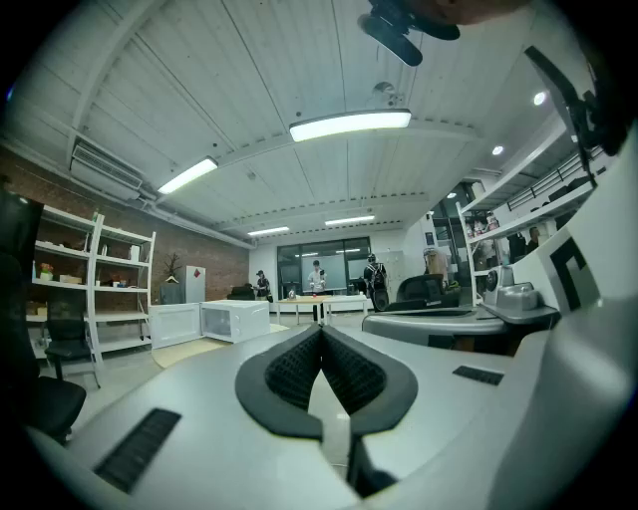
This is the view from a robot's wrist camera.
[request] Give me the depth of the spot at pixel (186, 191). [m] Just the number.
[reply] 2.27
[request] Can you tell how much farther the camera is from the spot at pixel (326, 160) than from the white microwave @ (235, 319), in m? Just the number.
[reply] 1.34
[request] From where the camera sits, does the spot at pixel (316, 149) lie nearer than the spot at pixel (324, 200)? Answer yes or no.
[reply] Yes
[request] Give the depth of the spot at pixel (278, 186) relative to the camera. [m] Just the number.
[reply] 2.66
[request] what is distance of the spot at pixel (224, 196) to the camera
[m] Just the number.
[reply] 2.71
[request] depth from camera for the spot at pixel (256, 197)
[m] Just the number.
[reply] 2.92
